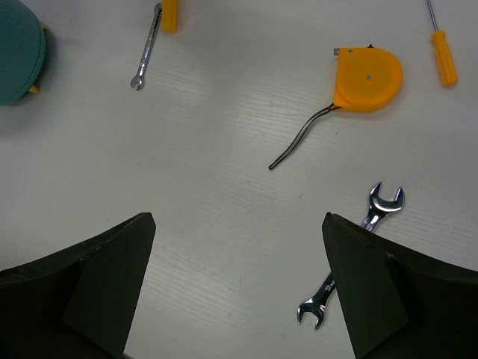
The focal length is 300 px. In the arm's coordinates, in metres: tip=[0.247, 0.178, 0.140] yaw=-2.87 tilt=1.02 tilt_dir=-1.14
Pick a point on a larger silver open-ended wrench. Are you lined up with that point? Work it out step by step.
Larger silver open-ended wrench: pixel (382, 203)
Going straight down, the gripper lands at: (277, 219)
Error right in the image: about 0.094 m
Error up in the image: about 0.013 m
Image right, in the arm's axes = (cos(yaw), sin(yaw)) = (cos(-2.87), sin(-2.87)) = (-0.963, -0.268)
Image up, in the arm's axes = (-sin(yaw), cos(yaw)) = (0.268, -0.963)
Move = error right * image right + error up * image up = 0.094 * (-0.963, -0.268) + 0.013 * (0.268, -0.963) = (-0.087, -0.038) m
Goal = tip + move = (0.247, 0.178) + (-0.087, -0.038) = (0.160, 0.140) m
Distance to move = sqrt((-0.087)^2 + (-0.038)^2) = 0.095 m
Lined up (within 0.02 m)? 0.095 >= 0.02, so no
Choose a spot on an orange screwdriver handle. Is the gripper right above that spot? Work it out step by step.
Orange screwdriver handle: pixel (169, 15)
Going straight down, the gripper lands at: (277, 219)
Error right in the image: about -0.112 m
Error up in the image: about 0.228 m
Image right, in the arm's axes = (cos(yaw), sin(yaw)) = (cos(-2.87), sin(-2.87)) = (-0.963, -0.268)
Image up, in the arm's axes = (-sin(yaw), cos(yaw)) = (0.268, -0.963)
Move = error right * image right + error up * image up = -0.112 * (-0.963, -0.268) + 0.228 * (0.268, -0.963) = (0.169, -0.190) m
Goal = tip + move = (0.247, 0.178) + (0.169, -0.190) = (0.416, -0.012) m
Distance to move = sqrt(0.169^2 + (-0.190)^2) = 0.254 m
Lined up (within 0.02 m)? 0.254 >= 0.02, so no
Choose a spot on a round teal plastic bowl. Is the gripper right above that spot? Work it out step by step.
Round teal plastic bowl: pixel (19, 51)
Going straight down, the gripper lands at: (277, 219)
Error right in the image: about -0.288 m
Error up in the image: about 0.195 m
Image right, in the arm's axes = (cos(yaw), sin(yaw)) = (cos(-2.87), sin(-2.87)) = (-0.963, -0.268)
Image up, in the arm's axes = (-sin(yaw), cos(yaw)) = (0.268, -0.963)
Move = error right * image right + error up * image up = -0.288 * (-0.963, -0.268) + 0.195 * (0.268, -0.963) = (0.330, -0.111) m
Goal = tip + move = (0.247, 0.178) + (0.330, -0.111) = (0.577, 0.067) m
Distance to move = sqrt(0.330^2 + (-0.111)^2) = 0.348 m
Lined up (within 0.02 m)? 0.348 >= 0.02, so no
